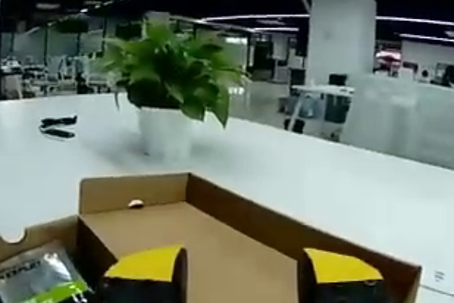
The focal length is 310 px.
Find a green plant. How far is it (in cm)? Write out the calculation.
Location: (166, 69)
Opposite edges: (163, 108), (182, 34)
Apparent size = √((182 − 163)² + (108 − 34)²) = 76 px
Real size ≈ 18.3 cm
Distance from the camera = focal length × real size ÷ apparent size = 310 × 18.3 ÷ 76 = 74.6 cm
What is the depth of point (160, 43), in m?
0.69
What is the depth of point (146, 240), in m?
0.27
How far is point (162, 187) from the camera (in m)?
0.37
